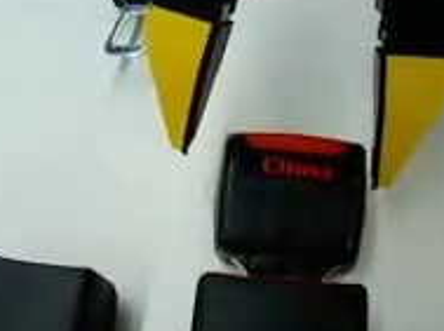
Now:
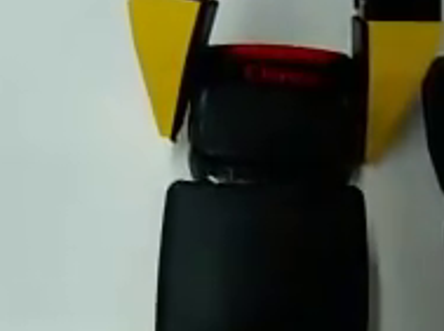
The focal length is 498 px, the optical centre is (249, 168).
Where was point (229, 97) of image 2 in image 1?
moved
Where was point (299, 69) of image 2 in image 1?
moved
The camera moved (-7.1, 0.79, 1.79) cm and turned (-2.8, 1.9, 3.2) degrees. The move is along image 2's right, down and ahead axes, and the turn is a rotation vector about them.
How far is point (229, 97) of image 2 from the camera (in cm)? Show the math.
Same point in image 1: it moved, so can't triangulate
Depth ≈ 14.2 cm
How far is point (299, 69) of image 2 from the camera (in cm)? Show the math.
Same point in image 1: it moved, so can't triangulate
Depth ≈ 14.4 cm
